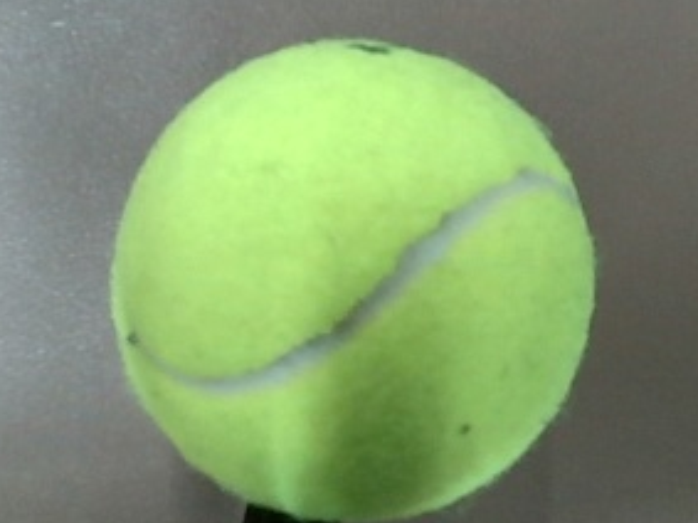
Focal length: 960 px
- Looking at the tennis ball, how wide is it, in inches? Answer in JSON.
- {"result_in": 2.3}
